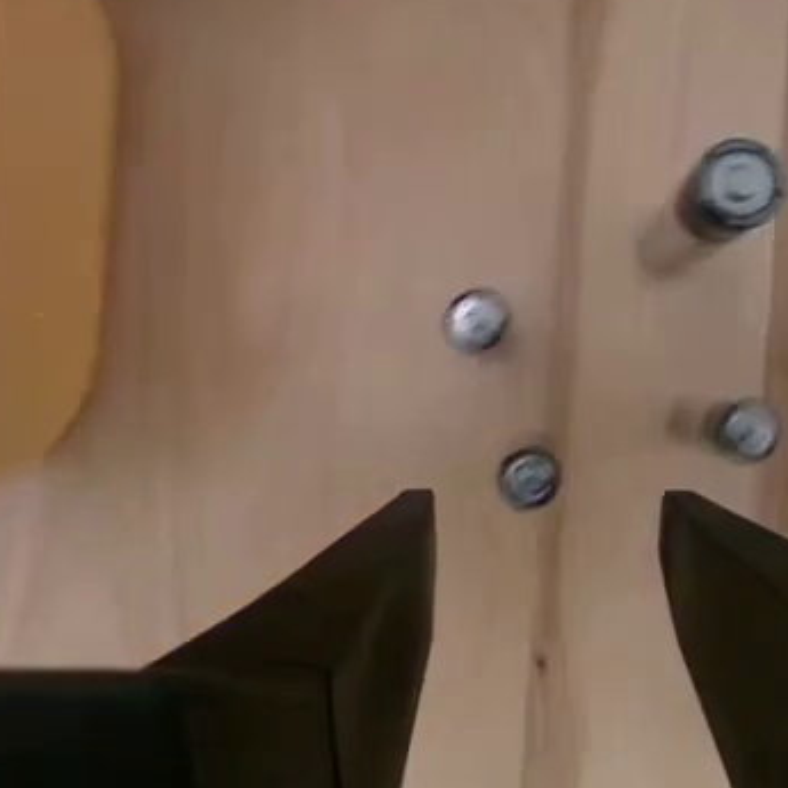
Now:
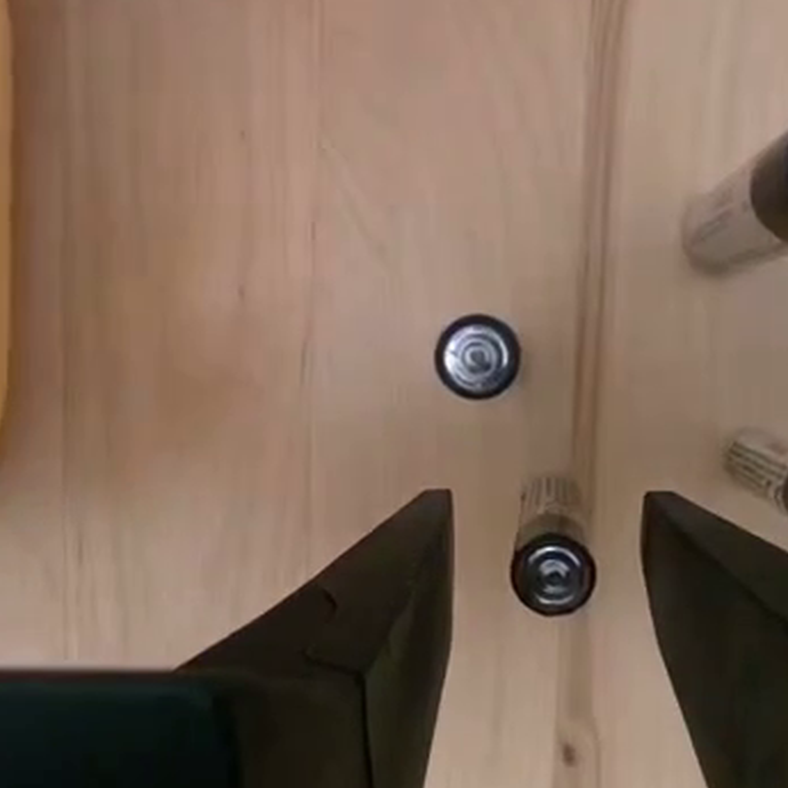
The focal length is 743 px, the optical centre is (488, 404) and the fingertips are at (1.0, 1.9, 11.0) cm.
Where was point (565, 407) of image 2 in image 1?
[544, 379]
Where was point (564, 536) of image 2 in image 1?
[540, 450]
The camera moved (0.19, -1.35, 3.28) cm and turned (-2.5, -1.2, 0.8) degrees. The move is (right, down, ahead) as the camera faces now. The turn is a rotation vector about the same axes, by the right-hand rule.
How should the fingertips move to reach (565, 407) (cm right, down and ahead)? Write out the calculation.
In image 1: (544, 379)
Lens distortion: small
Without the rotation = (544, 379) rotated by (2.5, 1.2, -0.8) degrees = (559, 346)
Disparity in y = 346 - 407 = -61 px
Pixels from centre = 346 - 404 = -58 px
Depth = (focal length * move down - pixels from centre * move ahead) / disparity = (743 * (-1.35) - (-58) * 3.28) / (-61) = (-1003.05 - (-190.24)) / (-61) = -812.81 / (-61) = 13.3 cm
Right of the camera = (x - centre x) * depth / focal length = (565 - 488) * 13.3 / 743 = 1.4 cm
Down from the camera = (y - centre y) * depth / focal length = (407 - 404) * 13.3 / 743 = 0.1 cm
From the fingertips = (right, down, depth) - fingertips = (1.4, 0.1, 13.3) - (1.0, 1.9, 11.0) = (0.4, -1.8, 2.3) cm
Between the fingers? no
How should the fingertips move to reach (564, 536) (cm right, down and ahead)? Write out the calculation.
In image 1: (540, 450)
Lens distortion: small
Without the rotation = (540, 450) rotated by (2.5, 1.2, -0.8) degrees = (556, 417)
Disparity in y = 417 - 536 = -119 px
Pixels from centre = 417 - 404 = 13 px
Depth = (focal length * move down - pixels from centre * move ahead) / disparity = (743 * (-1.35) - 13 * 3.28) / (-119) = (-1003.05 - 42.64) / (-119) = -1045.69 / (-119) = 8.8 cm
Right of the camera = (x - centre x) * depth / focal length = (564 - 488) * 8.8 / 743 = 0.9 cm
Down from the camera = (y - centre y) * depth / focal length = (536 - 404) * 8.8 / 743 = 1.6 cm
From the fingertips = (right, down, depth) - fingertips = (0.9, 1.6, 8.8) - (1.0, 1.9, 11.0) = (-0.1, -0.3, -2.2) cm
Between the fingers? maybe
